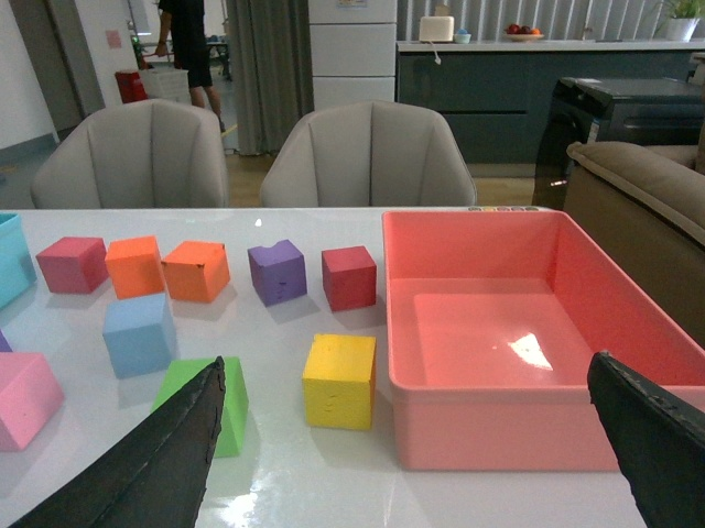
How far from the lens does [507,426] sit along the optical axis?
32.4 centimetres

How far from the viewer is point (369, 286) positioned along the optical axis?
0.558m

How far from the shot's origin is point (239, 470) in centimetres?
37.0

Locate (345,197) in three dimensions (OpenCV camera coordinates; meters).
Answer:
(-0.019, -0.176, 1.072)

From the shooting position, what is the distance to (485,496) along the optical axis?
34.5 cm

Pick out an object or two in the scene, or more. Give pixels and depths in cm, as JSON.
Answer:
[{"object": "mid-table blue block", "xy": [140, 333], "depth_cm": 44.6}]

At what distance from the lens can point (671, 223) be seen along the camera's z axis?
3.660ft

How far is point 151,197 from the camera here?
112.6 cm

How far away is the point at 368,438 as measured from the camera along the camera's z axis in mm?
396

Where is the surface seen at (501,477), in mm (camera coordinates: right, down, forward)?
(122, 172, 358)

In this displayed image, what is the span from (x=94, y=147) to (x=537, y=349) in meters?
1.101

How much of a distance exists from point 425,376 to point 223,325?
0.259 metres

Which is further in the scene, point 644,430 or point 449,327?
point 449,327

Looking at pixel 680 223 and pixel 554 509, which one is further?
pixel 680 223

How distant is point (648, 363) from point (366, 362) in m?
0.257

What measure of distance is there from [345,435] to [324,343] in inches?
3.35

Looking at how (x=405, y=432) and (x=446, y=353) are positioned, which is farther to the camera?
(x=446, y=353)

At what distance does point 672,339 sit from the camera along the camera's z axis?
0.368m
